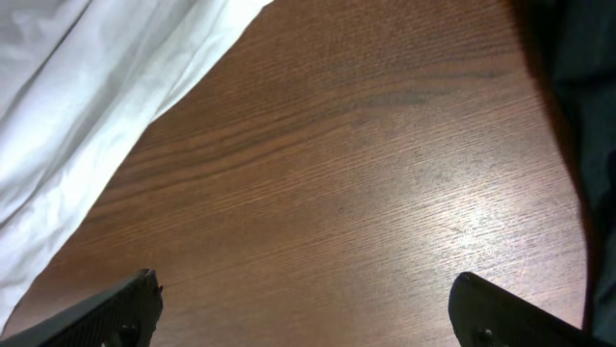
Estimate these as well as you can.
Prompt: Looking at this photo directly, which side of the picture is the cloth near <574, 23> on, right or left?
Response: right

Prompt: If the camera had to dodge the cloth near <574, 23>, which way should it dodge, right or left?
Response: left

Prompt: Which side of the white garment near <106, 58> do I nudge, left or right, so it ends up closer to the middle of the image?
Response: left

